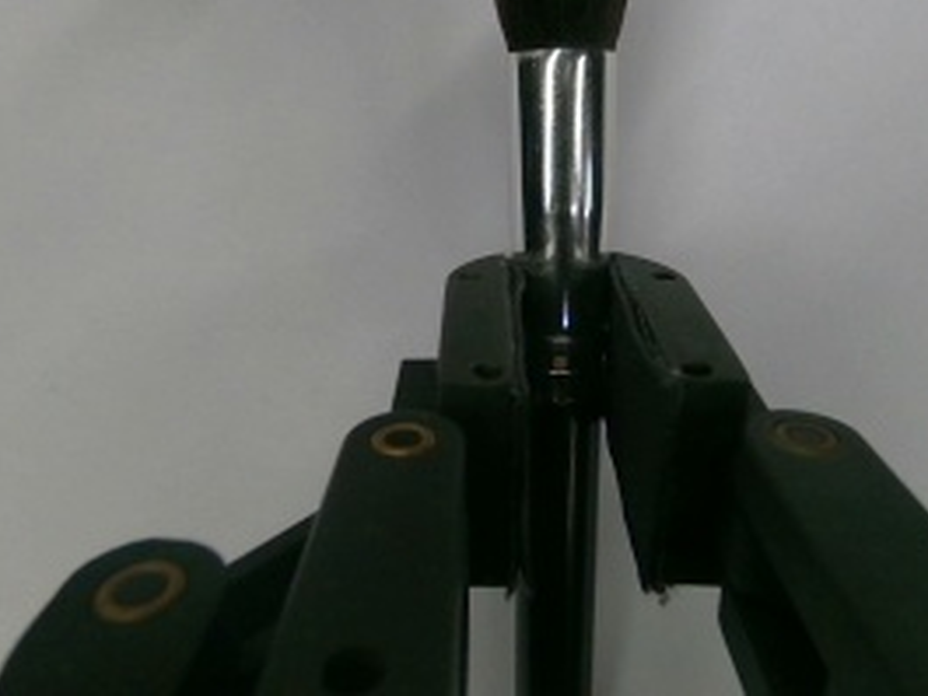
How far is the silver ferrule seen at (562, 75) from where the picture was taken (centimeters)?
About 8 centimeters.

